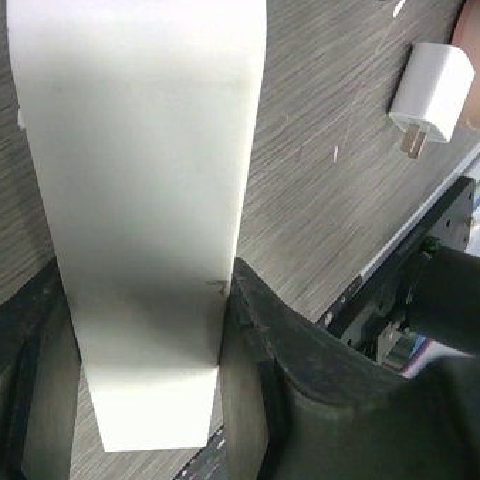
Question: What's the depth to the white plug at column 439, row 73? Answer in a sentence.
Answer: The camera is separated from the white plug at column 439, row 73 by 0.323 meters.

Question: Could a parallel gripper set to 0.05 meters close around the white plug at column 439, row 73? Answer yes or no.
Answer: Yes

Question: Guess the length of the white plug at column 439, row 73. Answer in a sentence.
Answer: At full length, the white plug at column 439, row 73 measures close to 0.061 meters.

